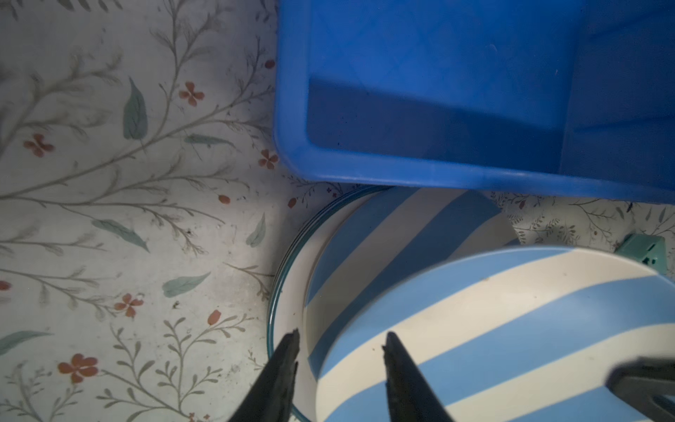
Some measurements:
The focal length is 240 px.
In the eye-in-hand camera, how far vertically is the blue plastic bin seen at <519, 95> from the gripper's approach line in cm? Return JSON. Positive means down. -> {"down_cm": -7.7}
